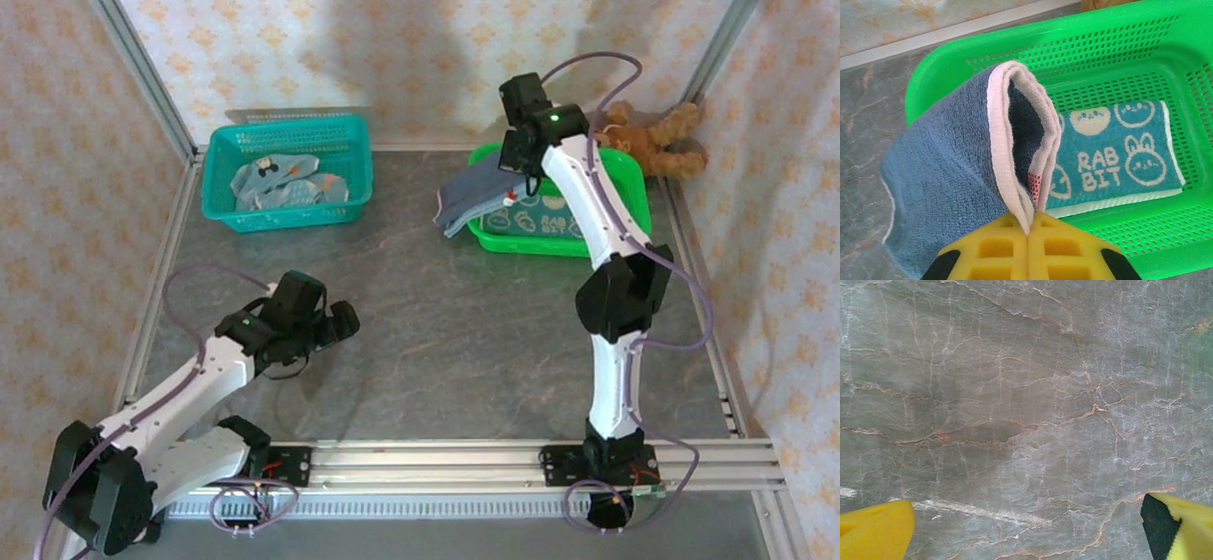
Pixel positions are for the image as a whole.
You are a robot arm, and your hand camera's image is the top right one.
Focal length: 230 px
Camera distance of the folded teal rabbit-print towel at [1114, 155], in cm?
That's 29.1 cm.
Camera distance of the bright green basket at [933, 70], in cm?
That's 23.7 cm.
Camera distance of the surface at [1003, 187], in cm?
That's 7.6 cm.
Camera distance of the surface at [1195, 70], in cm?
That's 28.7 cm.
